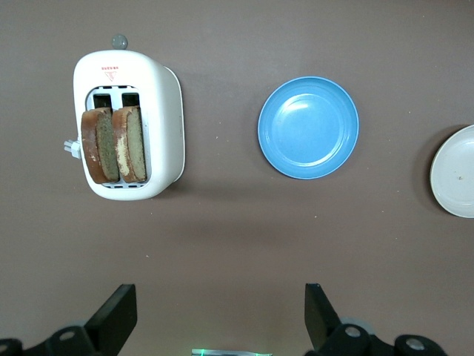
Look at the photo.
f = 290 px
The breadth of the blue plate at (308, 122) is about 20 cm.
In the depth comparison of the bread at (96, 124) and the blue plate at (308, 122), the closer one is the bread.
